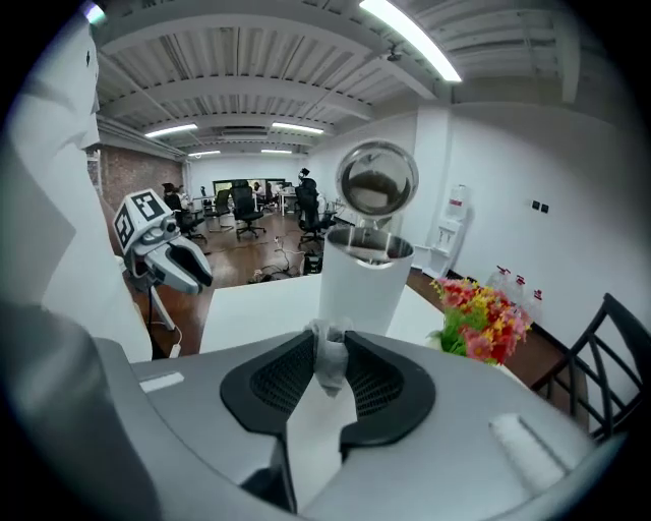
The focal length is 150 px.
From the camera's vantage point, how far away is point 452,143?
5.148 feet

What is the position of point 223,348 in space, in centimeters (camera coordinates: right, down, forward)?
(-21.4, 18.7, 25.1)

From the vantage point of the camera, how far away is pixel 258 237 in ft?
9.94

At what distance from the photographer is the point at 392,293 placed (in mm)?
184

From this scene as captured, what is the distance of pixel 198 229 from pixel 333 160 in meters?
4.24

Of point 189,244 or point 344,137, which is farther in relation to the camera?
point 344,137

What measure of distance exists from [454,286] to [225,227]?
4457 millimetres

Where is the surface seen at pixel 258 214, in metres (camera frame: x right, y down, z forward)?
(-1.485, -0.931, 3.077)

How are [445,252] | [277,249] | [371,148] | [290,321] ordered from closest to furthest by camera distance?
[371,148]
[290,321]
[445,252]
[277,249]

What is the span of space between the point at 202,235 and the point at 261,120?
3.20 meters

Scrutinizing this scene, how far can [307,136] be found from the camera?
180.53 inches

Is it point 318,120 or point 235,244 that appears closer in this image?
point 235,244

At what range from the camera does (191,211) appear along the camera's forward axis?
391.0cm

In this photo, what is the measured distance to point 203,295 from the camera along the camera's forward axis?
4.500ft

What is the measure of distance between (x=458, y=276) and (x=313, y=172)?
5.62m

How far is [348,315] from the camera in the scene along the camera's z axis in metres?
0.20

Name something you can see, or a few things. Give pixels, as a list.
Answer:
- small whitish tea bag (328, 365)

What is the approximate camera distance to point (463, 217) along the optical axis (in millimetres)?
1550
